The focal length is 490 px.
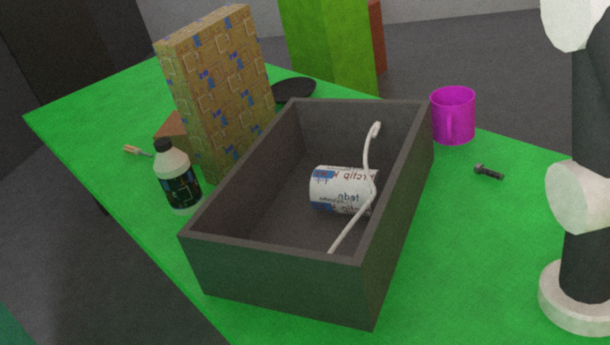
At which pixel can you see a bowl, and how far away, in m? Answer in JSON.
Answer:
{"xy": [293, 89], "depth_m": 1.223}

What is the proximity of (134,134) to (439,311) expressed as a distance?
34.28 inches

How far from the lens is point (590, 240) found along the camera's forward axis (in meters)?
0.499

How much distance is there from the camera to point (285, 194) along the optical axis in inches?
34.64

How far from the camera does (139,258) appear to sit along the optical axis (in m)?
2.249

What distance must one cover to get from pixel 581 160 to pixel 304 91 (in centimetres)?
80.4

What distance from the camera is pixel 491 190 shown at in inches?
30.91

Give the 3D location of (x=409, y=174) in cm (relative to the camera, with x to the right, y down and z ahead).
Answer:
(15.4, 0.3, 72.3)

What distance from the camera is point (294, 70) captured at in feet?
9.280

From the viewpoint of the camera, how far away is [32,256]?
7.938 feet

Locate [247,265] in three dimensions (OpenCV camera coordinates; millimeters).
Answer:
(-74, 120, 634)

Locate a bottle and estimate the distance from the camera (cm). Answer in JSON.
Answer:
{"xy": [177, 178], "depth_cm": 84.8}

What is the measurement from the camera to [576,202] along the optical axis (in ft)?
1.539

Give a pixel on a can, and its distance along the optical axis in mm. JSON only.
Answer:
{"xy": [344, 189], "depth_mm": 756}

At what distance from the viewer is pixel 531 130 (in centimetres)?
244.9

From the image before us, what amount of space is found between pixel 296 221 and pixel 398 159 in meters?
0.212

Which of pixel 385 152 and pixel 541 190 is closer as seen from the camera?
pixel 541 190

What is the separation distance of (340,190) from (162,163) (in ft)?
1.019

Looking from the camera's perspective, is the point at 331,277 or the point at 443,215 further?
the point at 443,215

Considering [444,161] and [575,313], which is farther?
[444,161]
